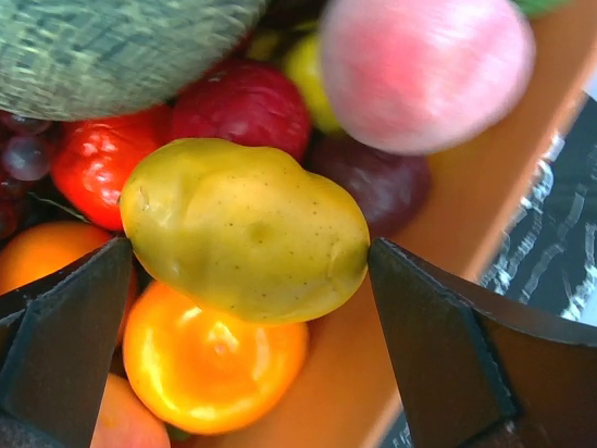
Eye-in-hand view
Does the hand's line of travel pass the peach at <428, 48> at a distance of 1 inch or less?
nope
Give the distance from the end effector fingertips to the orange at <209, 371>. Roughly is fine. Write numbers in words.
three inches
